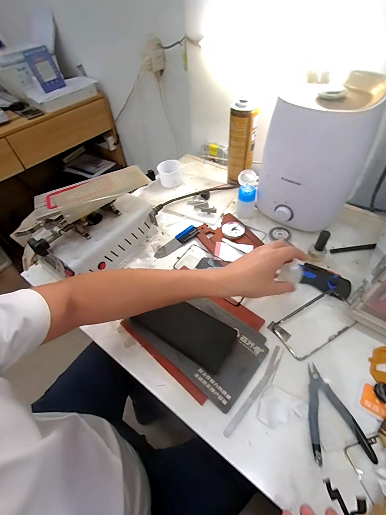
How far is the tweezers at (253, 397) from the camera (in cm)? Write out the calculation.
Edge pixels: (282, 350), (228, 437)
Actual size parallel to the image plane ≈ 15.3 cm
Size in the image = √((282 - 228)² + (437 - 350)²) = 102 px
Focal length ≈ 250 px
Depth = focal length × actual size / size in the image = 250 × 15.3 / 102 = 37.5 cm
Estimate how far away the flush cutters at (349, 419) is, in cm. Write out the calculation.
Edge pixels: (313, 364), (369, 459)
Actual size parallel to the image plane ≈ 15.1 cm
Size in the image = √((369 - 313)² + (459 - 364)²) = 110 px
Depth = focal length × actual size / size in the image = 250 × 15.1 / 110 = 34.3 cm
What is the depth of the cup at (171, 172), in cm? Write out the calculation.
Edge pixels: (169, 159), (169, 188)
Actual size parallel to the image plane ≈ 8.2 cm
Size in the image = 188 - 159 = 29 px
Depth = focal length × actual size / size in the image = 250 × 8.2 / 29 = 70.7 cm
